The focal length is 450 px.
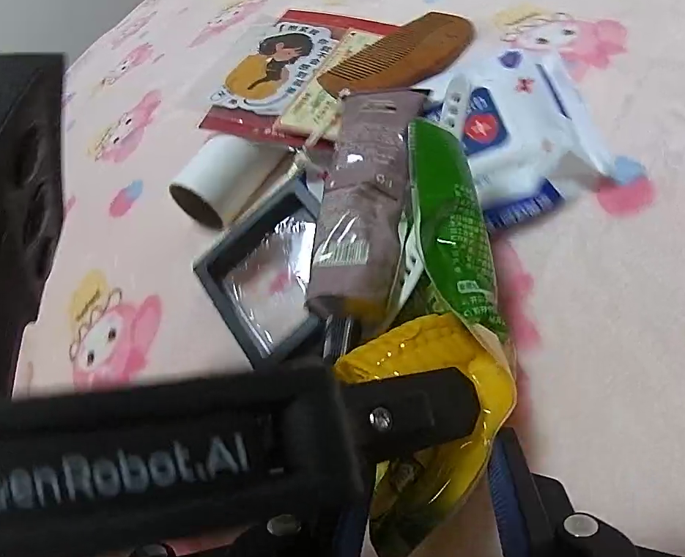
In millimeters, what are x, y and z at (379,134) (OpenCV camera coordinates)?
(15, -65, 198)

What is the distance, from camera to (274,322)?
0.21 metres

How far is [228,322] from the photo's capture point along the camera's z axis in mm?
202

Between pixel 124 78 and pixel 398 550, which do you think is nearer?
pixel 398 550

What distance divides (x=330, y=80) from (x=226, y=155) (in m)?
0.07

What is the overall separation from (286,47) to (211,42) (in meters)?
0.17

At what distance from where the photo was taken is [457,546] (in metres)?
0.14

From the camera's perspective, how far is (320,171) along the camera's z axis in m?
0.23

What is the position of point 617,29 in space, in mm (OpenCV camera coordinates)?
(162, -164, 215)

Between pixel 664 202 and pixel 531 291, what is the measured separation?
0.07m

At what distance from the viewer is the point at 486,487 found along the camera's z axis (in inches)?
5.47

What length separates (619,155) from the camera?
0.17m

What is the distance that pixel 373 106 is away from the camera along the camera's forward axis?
207mm

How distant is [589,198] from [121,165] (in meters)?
0.33

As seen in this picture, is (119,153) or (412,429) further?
(119,153)

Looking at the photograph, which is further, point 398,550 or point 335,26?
point 335,26

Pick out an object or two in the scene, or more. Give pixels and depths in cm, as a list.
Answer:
- pink printed blanket [618, 5]: 22.7 cm
- corn packet [449, 262]: 13.6 cm

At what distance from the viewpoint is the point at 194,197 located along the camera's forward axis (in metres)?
0.24
